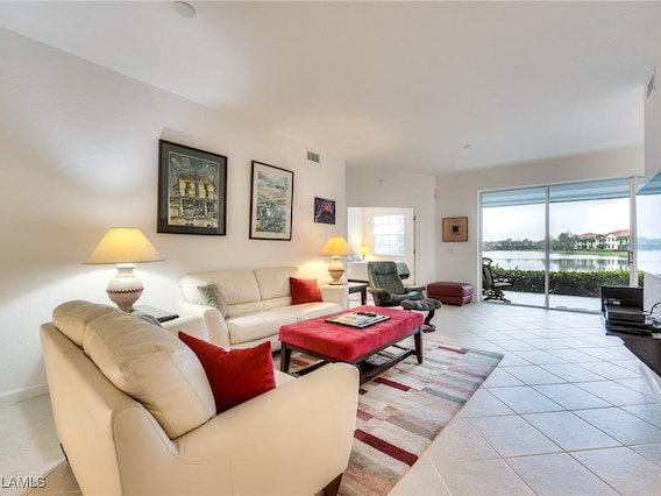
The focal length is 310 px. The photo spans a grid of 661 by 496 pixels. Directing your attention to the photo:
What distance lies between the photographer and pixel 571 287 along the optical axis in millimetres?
5458

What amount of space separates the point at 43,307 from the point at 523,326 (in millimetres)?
5336

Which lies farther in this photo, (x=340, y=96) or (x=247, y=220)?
(x=247, y=220)

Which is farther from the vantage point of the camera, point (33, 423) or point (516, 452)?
point (33, 423)

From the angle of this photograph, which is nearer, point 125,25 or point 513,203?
point 125,25

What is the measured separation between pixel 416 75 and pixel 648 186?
198 cm

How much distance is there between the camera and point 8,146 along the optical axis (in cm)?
231

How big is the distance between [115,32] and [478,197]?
610cm

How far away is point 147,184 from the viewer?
301 centimetres

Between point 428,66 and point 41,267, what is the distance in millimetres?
3474

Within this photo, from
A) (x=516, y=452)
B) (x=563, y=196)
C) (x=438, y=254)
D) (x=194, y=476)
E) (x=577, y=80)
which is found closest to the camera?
(x=194, y=476)

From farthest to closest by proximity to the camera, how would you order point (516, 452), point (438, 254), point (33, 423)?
point (438, 254) > point (33, 423) > point (516, 452)

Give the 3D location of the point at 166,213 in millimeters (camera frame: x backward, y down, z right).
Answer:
(-3129, -339, -1609)

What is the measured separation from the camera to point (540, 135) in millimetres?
4226

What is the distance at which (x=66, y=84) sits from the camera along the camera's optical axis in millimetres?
2553

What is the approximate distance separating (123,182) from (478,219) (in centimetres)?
593

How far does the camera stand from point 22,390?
7.79ft

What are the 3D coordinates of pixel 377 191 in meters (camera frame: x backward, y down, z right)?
(-6.58, -1.19, 1.00)

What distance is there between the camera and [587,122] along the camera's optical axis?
3774 mm

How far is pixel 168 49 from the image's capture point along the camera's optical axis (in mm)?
2470

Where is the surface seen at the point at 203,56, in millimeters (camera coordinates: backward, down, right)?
(-2550, -1544, -1024)

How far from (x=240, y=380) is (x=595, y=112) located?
4.54 metres

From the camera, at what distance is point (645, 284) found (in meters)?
2.82
